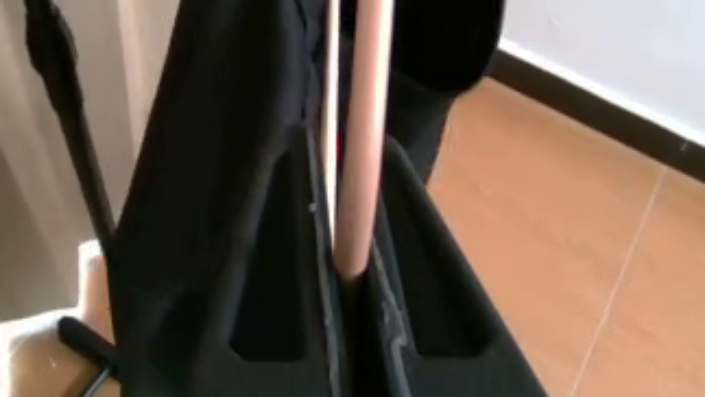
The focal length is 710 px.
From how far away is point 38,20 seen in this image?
46.4cm

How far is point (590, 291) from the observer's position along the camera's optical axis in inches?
55.50

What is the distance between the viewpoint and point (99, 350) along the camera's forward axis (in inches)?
45.66

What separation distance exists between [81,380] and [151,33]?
591mm

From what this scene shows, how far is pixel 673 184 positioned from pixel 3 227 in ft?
4.369

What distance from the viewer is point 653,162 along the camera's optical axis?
1613mm

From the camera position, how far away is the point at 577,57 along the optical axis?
156.6cm

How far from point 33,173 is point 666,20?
116.5cm

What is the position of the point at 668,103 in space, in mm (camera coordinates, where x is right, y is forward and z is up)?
(646, 1524, 197)

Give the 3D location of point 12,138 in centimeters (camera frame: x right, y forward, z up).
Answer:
(-41.7, 82.6, 7.3)

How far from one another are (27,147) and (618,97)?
1223mm

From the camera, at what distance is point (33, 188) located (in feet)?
3.028

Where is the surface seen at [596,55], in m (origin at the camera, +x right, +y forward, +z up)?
(0.507, 1.535, 0.301)

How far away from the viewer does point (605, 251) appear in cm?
146.7

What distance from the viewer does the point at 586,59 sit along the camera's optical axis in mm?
1552

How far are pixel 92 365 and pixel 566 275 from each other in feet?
2.940

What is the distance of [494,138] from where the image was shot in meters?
1.606

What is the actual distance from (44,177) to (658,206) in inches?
48.00
